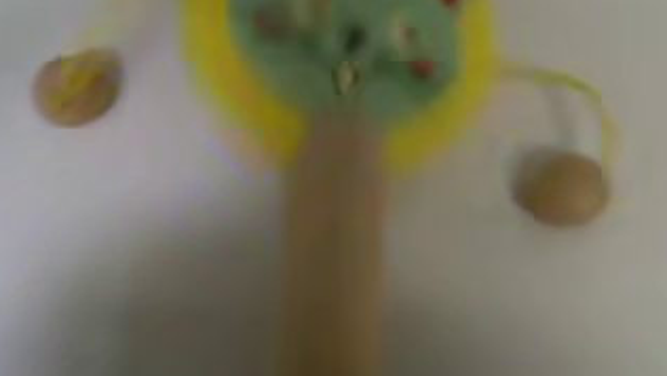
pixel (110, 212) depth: 114 millimetres
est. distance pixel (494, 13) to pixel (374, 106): 40 millimetres
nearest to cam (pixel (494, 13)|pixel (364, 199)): pixel (364, 199)
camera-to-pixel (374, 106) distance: 108 millimetres
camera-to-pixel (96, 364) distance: 106 millimetres
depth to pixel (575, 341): 117 millimetres
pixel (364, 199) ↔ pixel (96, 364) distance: 50 millimetres
